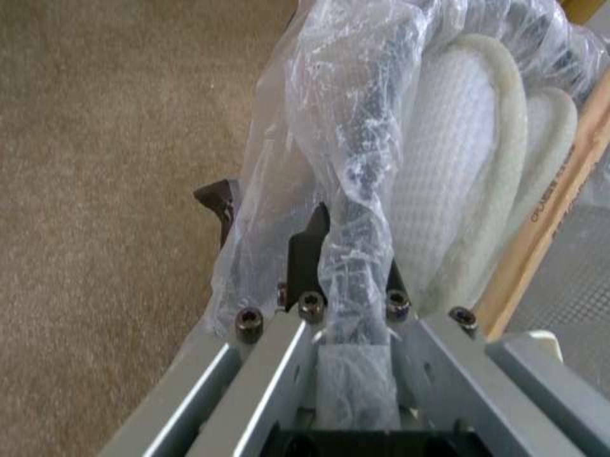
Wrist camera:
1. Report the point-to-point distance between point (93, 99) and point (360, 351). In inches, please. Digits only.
18.3
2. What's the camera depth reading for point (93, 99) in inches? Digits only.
16.2
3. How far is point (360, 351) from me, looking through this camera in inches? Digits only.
3.5
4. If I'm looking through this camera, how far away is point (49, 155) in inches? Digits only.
14.2
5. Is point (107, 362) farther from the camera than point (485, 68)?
Yes
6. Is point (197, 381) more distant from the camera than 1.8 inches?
Yes
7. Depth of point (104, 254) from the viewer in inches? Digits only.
13.5
